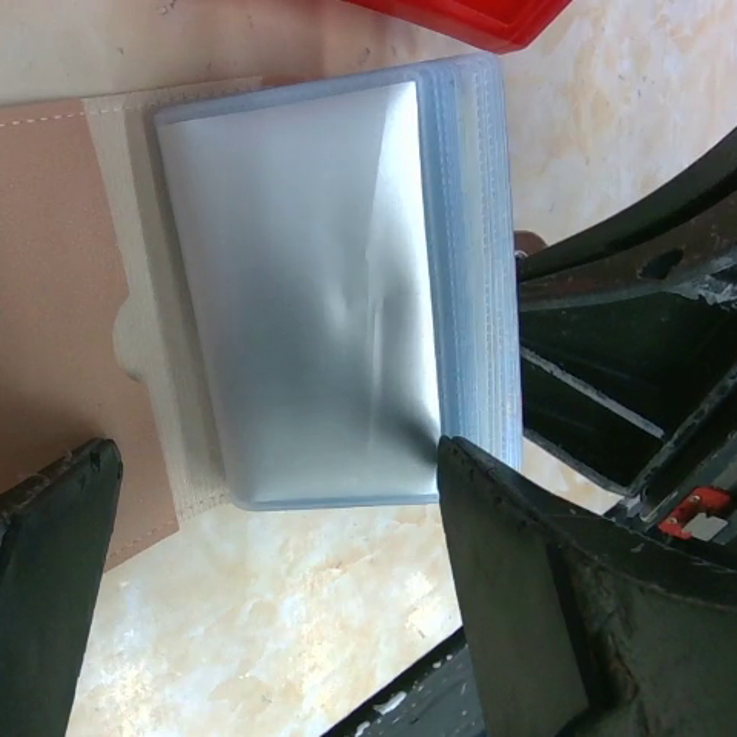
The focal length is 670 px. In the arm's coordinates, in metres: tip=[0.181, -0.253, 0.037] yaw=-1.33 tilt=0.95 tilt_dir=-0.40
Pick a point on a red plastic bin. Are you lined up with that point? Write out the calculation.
Red plastic bin: at (476, 29)
Going straight down, the gripper lands at: (224, 437)
Error right in the picture ≈ 0.062 m
Error up in the picture ≈ 0.101 m
Picture right, in the arm's axes = (cos(yaw), sin(yaw)) = (cos(-1.33), sin(-1.33)) = (0.238, -0.971)
Picture up, in the arm's axes = (-sin(yaw), cos(yaw)) = (0.971, 0.238)
Move = error right × picture right + error up × picture up = 0.062 × (0.238, -0.971) + 0.101 × (0.971, 0.238) = (0.113, -0.036) m
Goal = tip + move = (0.181, -0.253) + (0.113, -0.036) = (0.294, -0.289) m
Distance to move = √(0.113² + (-0.036)²) = 0.119 m
Lined up (within 0.02 m)? 0.119 ≥ 0.02, so no
